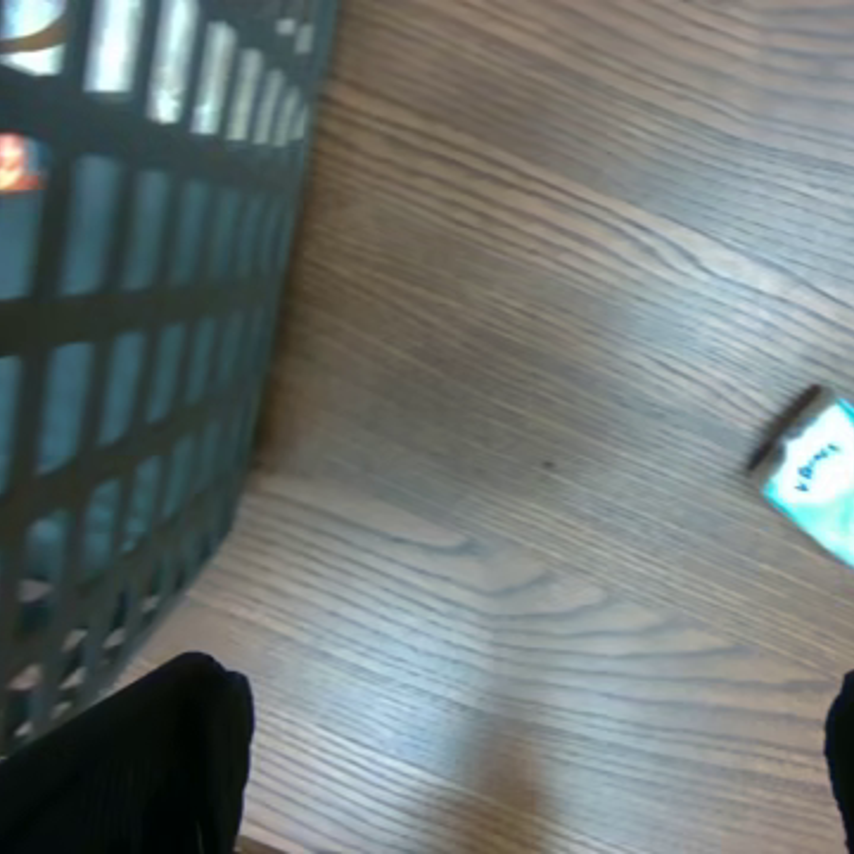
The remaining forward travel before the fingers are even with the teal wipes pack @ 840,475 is 0.203m.
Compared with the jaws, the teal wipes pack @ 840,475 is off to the right.
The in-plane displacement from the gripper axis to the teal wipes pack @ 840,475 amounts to 0.125m right and 0.083m down.
